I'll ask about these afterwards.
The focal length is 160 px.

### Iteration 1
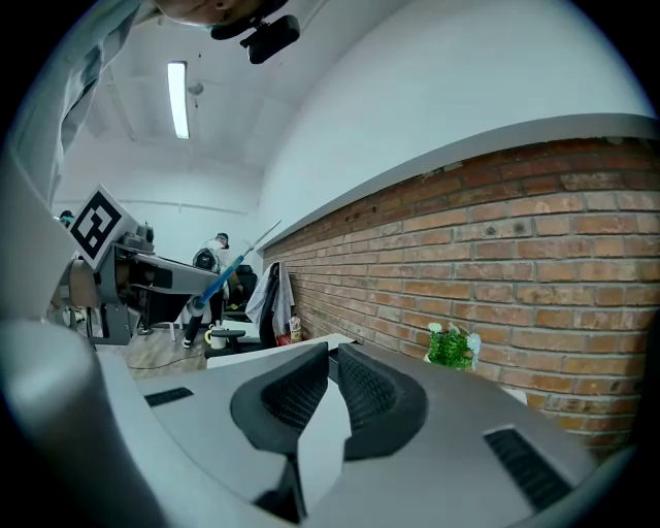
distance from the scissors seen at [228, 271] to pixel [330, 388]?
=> approximately 41.8 centimetres
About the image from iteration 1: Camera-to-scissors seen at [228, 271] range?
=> approximately 18.2 centimetres

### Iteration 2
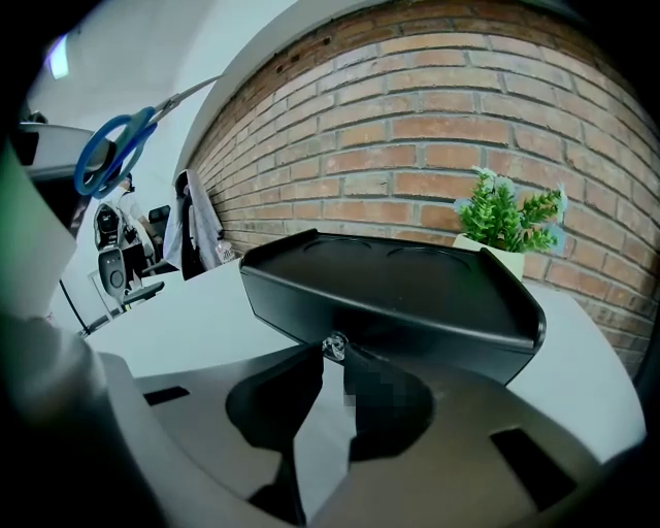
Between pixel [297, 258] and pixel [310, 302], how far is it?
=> approximately 6.6 centimetres
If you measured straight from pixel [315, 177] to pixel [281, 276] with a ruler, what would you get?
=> approximately 37.5 centimetres
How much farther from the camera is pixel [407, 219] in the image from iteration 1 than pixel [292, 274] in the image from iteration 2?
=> 44.5 centimetres
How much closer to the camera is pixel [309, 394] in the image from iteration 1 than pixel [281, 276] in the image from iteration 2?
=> 5.7 centimetres
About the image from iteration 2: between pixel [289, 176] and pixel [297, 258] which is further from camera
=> pixel [289, 176]
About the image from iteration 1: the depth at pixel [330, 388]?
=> approximately 37.8 centimetres
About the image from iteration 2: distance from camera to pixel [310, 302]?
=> approximately 11.3 centimetres
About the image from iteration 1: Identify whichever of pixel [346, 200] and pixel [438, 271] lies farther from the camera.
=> pixel [346, 200]
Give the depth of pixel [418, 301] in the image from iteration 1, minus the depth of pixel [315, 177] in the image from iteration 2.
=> 11.5 centimetres
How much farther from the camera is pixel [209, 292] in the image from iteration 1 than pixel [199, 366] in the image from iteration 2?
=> 4.1 centimetres
